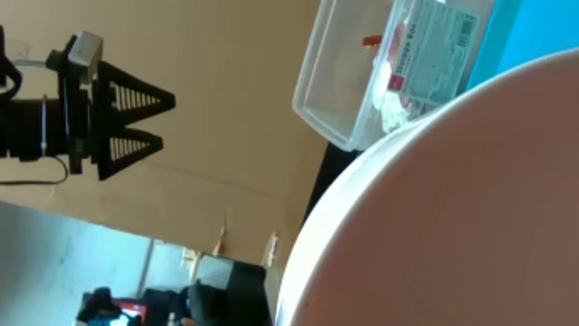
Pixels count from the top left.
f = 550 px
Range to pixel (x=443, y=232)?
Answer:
The depth is 0.129 metres.
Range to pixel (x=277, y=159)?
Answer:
The depth is 1.082 metres.
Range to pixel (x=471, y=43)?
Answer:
The depth is 0.456 metres.
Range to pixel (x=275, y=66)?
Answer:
The depth is 1.042 metres.
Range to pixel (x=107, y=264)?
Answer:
The depth is 3.623 metres.
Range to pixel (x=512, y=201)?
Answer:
The depth is 0.130 metres.
